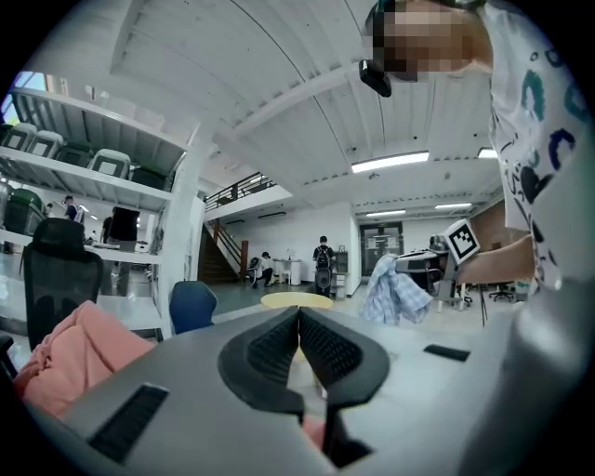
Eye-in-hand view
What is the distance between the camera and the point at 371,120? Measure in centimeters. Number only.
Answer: 148.1
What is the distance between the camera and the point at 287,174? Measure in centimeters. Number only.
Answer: 295.7
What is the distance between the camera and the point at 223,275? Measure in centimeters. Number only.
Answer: 396.1
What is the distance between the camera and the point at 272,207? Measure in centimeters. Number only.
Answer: 503.5
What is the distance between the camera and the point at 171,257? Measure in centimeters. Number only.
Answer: 104.8
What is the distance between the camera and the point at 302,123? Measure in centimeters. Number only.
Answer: 169.0
